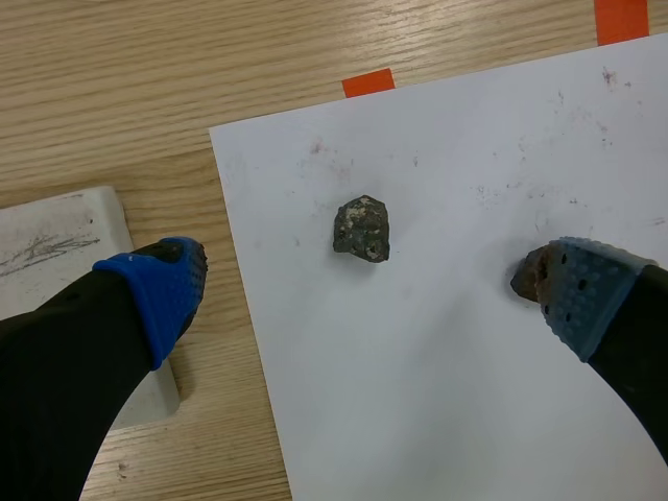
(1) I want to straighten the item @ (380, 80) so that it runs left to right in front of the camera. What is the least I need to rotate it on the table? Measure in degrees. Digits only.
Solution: 14
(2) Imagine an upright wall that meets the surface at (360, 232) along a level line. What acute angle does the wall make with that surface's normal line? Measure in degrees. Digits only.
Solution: 14
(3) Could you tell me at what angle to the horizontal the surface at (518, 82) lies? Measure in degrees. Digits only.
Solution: 0
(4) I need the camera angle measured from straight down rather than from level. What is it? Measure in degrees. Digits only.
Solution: 7
